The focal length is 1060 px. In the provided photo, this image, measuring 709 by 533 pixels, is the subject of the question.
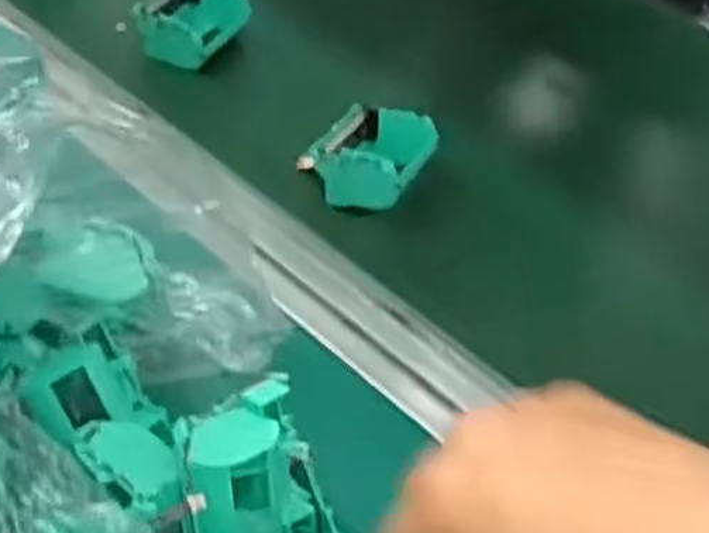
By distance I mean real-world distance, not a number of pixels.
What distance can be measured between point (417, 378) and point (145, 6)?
1.168ft

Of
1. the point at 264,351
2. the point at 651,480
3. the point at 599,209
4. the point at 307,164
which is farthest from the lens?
the point at 599,209

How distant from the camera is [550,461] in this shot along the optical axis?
326mm

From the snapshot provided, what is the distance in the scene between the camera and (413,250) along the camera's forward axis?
2.185 feet

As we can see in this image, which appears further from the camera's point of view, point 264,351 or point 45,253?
point 264,351

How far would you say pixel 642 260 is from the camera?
0.693 metres

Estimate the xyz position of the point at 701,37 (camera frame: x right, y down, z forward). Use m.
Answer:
(0.282, -0.186, 0.861)

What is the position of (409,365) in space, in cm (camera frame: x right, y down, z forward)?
(2.9, 5.3, 56.8)

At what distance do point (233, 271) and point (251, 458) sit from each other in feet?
0.446

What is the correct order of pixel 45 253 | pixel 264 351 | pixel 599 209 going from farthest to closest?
pixel 599 209 → pixel 264 351 → pixel 45 253

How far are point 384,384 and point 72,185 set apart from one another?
0.611 ft

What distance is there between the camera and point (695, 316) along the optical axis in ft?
2.171

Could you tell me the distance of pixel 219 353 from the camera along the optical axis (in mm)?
553

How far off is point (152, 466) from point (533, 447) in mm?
173

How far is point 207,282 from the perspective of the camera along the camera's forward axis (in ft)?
1.766

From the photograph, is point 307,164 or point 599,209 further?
point 599,209

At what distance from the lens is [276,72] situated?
80.3 cm

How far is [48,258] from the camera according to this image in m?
0.497

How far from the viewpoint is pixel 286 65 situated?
804 millimetres

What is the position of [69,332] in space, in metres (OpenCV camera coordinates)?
(-0.132, 0.030, 0.495)

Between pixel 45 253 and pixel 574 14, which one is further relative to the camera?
pixel 574 14

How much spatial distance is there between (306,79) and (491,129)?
0.474 ft

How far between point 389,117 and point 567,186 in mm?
147
